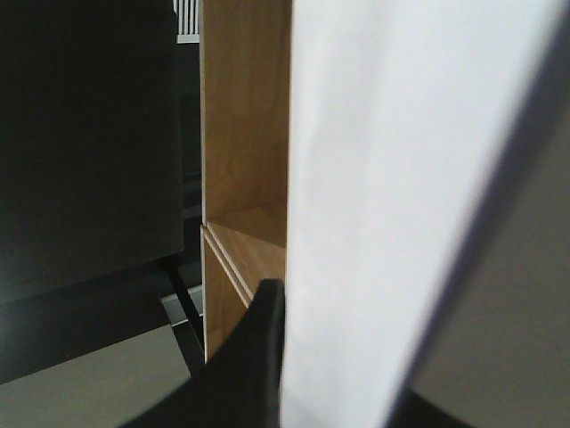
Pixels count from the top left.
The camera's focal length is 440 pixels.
For my depth test, please say which of the point at (411, 352) and the shelving side wall near (244, 134) is the farther object.
the shelving side wall near (244, 134)
Give me the depth of the point at (233, 83).
approximately 61.9 cm
What distance separates the shelving side wall near (244, 134) from the paper near (393, 196)?
approximately 61.9 cm
The paper near (393, 196) — depth?
approximately 6.3 cm
How far is the point at (411, 352) located from the point at (233, 83)?
approximately 58.7 cm
farther from camera: the point at (367, 147) or the point at (268, 314)?
the point at (268, 314)
